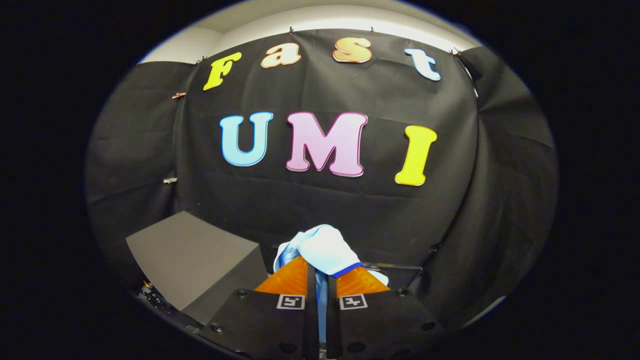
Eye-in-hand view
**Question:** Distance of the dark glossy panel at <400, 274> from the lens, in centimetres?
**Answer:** 78.4

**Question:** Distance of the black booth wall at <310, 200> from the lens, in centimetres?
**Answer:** 75.9

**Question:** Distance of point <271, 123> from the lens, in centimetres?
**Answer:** 68.2

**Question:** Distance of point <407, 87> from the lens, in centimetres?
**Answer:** 54.2

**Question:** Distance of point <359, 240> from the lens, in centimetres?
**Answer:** 77.7

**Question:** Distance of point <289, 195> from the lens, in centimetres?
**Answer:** 76.9

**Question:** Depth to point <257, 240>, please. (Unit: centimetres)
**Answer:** 87.7

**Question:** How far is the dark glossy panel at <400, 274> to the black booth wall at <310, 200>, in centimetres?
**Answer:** 80.0

